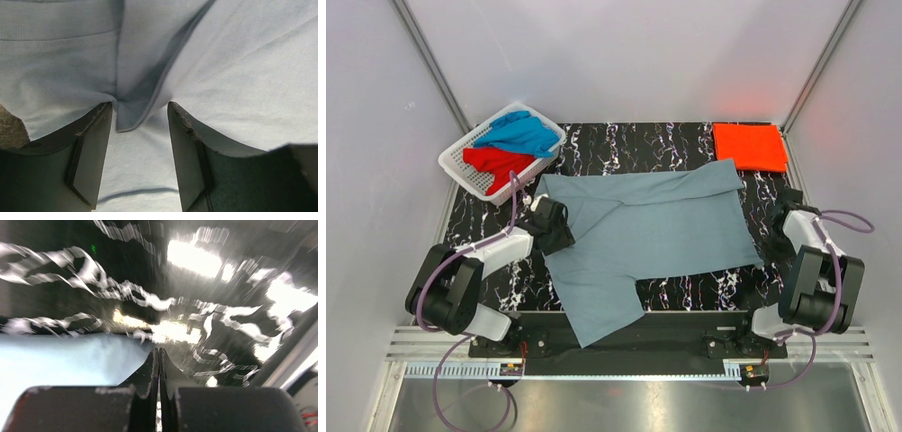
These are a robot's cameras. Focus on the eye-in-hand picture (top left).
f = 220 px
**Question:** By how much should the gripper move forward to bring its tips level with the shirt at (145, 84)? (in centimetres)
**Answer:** Around 2.0 centimetres forward.

